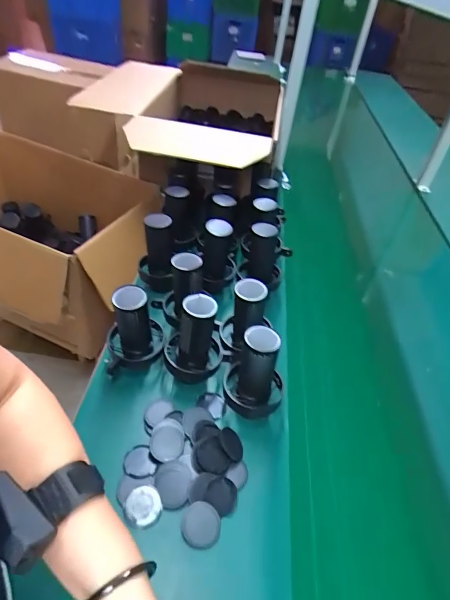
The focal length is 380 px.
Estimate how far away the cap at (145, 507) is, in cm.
51.6
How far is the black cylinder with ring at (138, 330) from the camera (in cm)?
63.7
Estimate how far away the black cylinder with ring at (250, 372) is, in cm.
59.3
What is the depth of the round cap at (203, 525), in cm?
50.5
